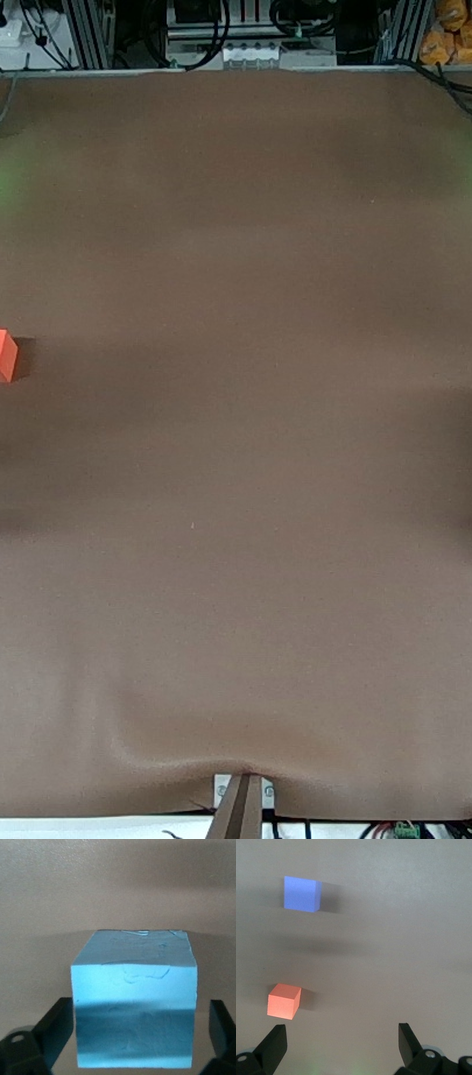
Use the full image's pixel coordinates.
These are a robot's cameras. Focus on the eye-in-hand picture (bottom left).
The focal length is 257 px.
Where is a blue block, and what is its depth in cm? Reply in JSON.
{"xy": [134, 1003], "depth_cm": 12.0}
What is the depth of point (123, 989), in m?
0.119
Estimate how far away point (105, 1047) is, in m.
0.125
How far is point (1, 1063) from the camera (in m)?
0.099
